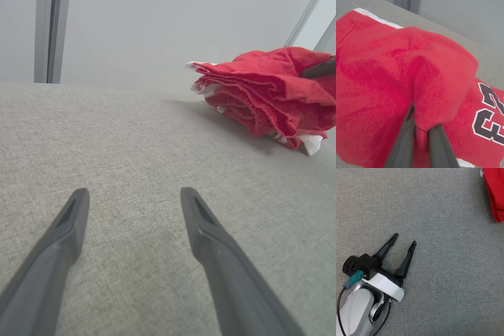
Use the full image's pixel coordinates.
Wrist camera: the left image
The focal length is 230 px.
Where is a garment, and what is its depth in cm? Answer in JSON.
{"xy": [271, 92], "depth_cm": 25.3}
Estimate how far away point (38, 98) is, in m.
0.204
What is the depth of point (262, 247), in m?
0.140
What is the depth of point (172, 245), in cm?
11.9
